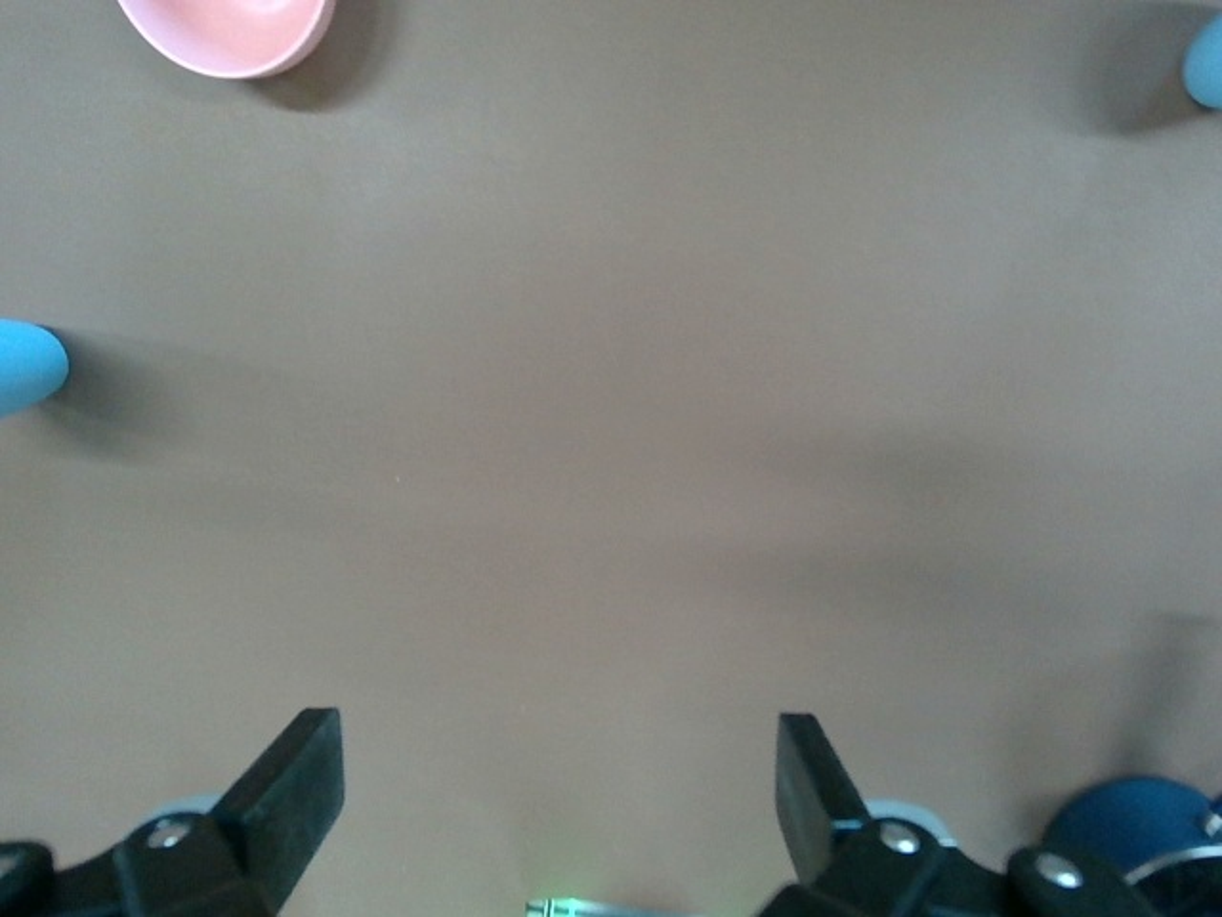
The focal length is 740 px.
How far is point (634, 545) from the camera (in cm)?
58.0
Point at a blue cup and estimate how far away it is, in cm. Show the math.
Pixel: (31, 352)
Edges: (34, 325), (34, 402)
Span in pixels = 402 - 325 = 77 px
Physical span: about 5.7 cm
Distance = focal length * physical span / span in pixels = 740 * 5.7 / 77 = 54.8 cm
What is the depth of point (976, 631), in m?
0.59
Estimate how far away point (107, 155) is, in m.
0.51
